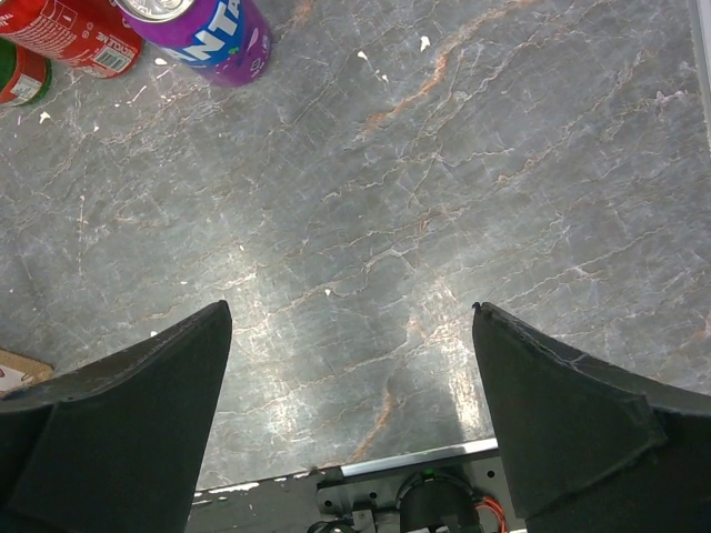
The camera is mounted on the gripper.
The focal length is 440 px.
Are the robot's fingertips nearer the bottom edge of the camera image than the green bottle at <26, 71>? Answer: Yes.
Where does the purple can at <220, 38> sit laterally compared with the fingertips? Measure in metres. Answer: Approximately 0.078 m left.
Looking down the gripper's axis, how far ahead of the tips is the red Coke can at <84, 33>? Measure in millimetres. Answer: Approx. 215 mm.
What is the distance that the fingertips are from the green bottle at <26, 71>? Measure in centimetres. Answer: It measures 34.3 cm.
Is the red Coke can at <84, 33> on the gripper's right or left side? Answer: For the red Coke can at <84, 33>, it's left.
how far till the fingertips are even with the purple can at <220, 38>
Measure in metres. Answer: 0.186 m or so.
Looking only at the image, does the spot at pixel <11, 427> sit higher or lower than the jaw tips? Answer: The spot at pixel <11, 427> is lower in the image.
